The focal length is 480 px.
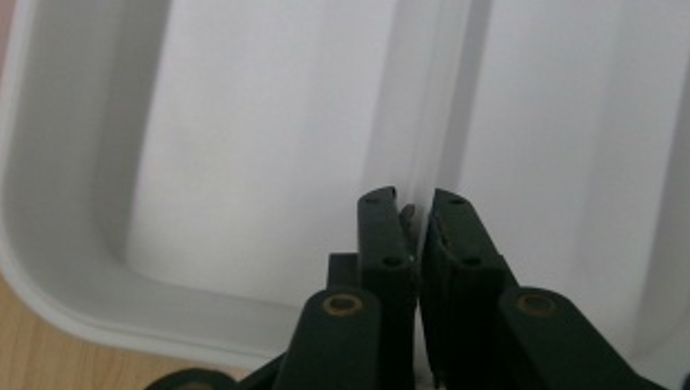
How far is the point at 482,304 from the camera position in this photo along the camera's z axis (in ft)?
0.245

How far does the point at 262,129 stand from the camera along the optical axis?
192 mm

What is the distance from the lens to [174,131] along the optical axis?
0.194m

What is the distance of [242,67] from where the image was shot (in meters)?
0.193

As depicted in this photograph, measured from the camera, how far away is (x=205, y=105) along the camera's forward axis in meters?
0.194

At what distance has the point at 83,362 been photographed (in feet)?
0.972

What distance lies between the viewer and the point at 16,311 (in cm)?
30.4
